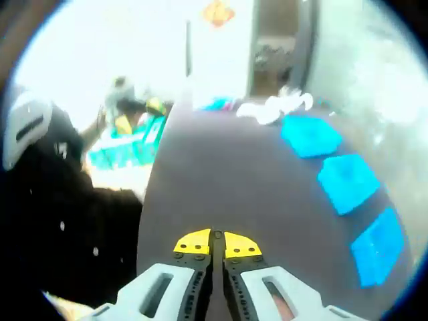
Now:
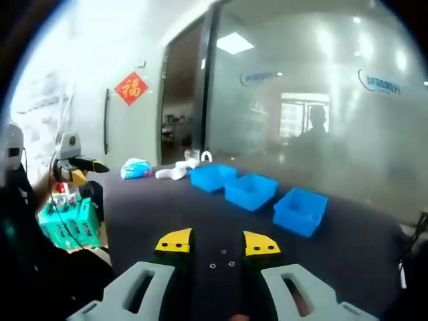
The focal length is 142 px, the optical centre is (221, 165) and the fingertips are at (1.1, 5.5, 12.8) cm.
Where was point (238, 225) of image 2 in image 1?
[318, 225]
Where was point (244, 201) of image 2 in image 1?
[335, 192]
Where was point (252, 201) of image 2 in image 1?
[343, 197]
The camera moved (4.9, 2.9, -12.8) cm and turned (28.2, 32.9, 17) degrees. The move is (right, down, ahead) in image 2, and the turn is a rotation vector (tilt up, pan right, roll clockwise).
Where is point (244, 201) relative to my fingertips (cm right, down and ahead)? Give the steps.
In image 1: (335, 192)
Lens distortion: too large to triangulate
Depth by eye ≈ 38.8 cm
Right of the camera ≈ 6.6 cm
Down from the camera ≈ 10.2 cm
Offset = (right, down, depth) − fingertips = (6.6, 10.2, 38.8) − (1.1, 5.5, 12.8) = (5.5, 4.7, 26.0) cm
Is that point where the fingertips would close? no
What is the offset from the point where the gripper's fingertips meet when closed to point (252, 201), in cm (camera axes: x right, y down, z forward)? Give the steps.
In image 1: (343, 197)
Lens distortion: too large to triangulate
Depth by eye ≈ 36.9 cm
Right of the camera ≈ 8.5 cm
Down from the camera ≈ 9.8 cm
Offset = (right, down, depth) − fingertips = (8.5, 9.8, 36.9) − (1.1, 5.5, 12.8) = (7.4, 4.3, 24.1) cm
Is that point where the fingertips would close? no
